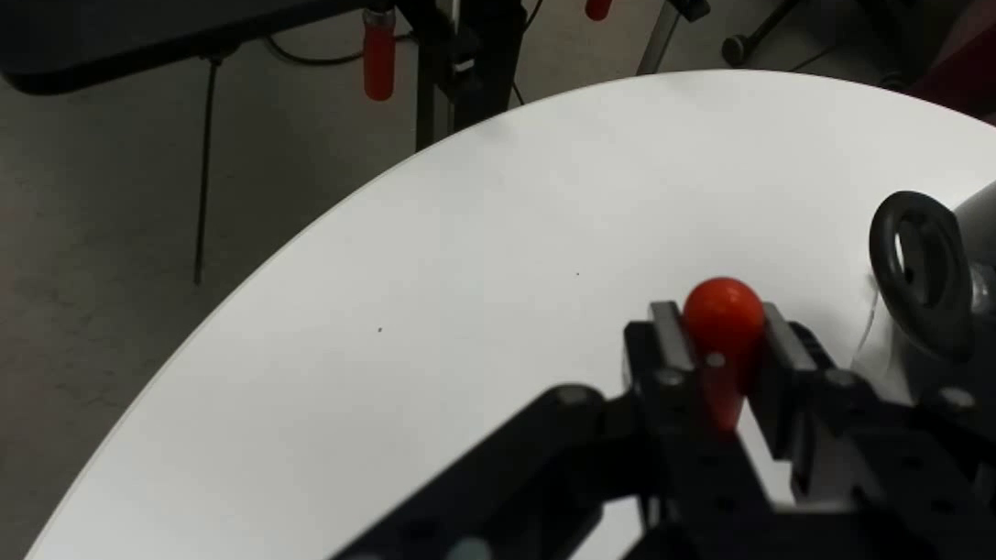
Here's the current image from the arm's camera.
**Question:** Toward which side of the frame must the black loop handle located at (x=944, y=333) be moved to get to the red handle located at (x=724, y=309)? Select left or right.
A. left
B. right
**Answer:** A.

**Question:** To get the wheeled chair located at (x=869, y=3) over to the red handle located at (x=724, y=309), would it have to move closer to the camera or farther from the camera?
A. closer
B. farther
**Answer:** A.

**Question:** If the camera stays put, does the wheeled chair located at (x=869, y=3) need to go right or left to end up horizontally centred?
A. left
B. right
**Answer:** A.

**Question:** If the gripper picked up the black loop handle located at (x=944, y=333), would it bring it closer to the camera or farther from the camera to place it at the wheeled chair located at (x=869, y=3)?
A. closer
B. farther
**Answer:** B.

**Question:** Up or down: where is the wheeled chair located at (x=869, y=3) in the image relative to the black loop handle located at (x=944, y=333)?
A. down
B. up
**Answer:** B.

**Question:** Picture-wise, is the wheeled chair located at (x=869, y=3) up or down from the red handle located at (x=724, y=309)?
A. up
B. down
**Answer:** A.

